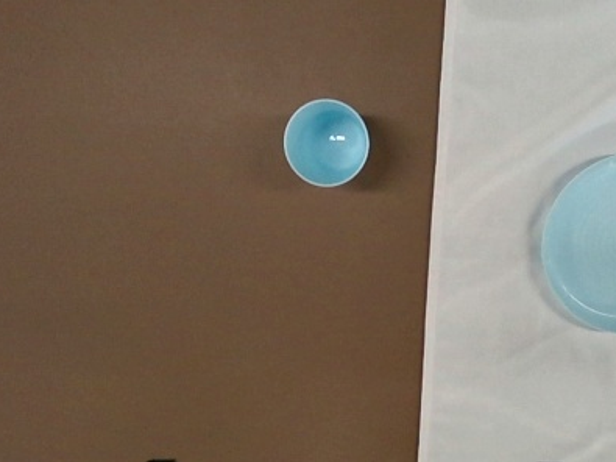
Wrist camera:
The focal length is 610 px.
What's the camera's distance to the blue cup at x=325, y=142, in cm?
60.8

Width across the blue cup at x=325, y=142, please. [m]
0.085

